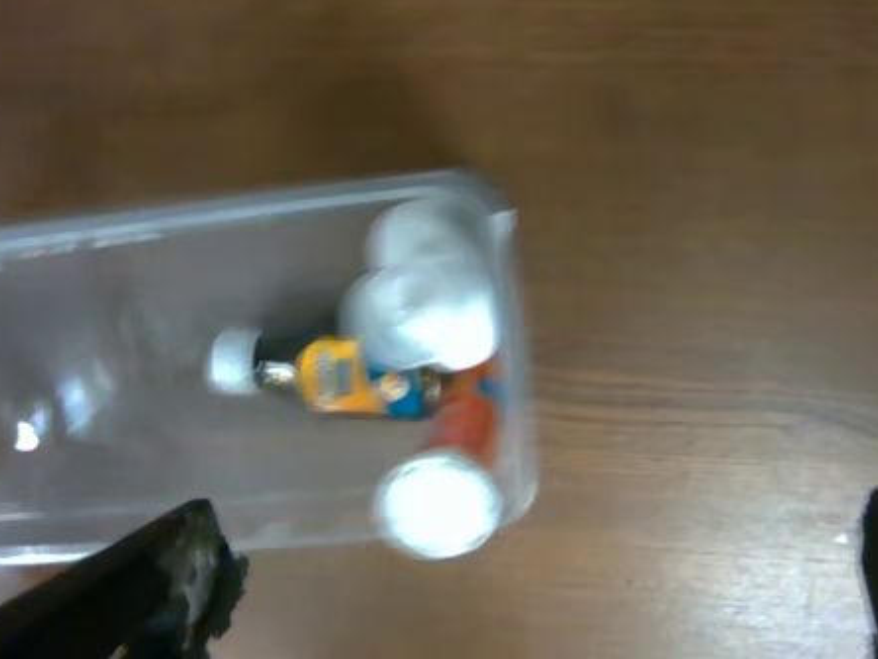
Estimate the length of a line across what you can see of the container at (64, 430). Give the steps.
True span ≈ 16.7 cm
Edges: (184, 206), (214, 504)
Apparent span = √((214 − 184)² + (504 − 206)²) = 300 px
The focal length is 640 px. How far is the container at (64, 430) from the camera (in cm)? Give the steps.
Distance = focal length × true span / apparent span = 640 × 16.7 / 300 = 35.6 cm
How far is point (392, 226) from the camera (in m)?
0.219
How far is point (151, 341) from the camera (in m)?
0.342
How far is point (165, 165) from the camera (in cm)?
32.0
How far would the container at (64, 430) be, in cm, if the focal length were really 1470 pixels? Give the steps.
Distance = focal length × true span / apparent span = 1470 × 16.7 / 300 = 81.8 cm
